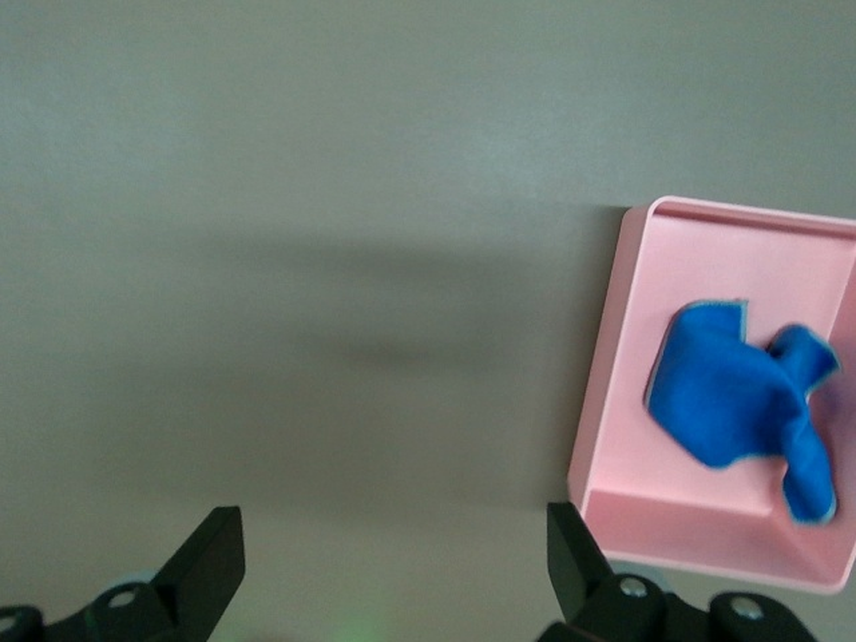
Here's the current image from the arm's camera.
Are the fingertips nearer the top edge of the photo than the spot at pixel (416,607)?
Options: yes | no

yes

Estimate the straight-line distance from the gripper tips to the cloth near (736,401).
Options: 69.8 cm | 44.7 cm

44.7 cm

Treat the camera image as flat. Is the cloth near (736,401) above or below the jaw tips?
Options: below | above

above

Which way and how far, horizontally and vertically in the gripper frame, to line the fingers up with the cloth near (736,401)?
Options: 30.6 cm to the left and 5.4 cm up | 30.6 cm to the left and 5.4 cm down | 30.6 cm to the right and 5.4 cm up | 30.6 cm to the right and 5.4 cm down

30.6 cm to the right and 5.4 cm down

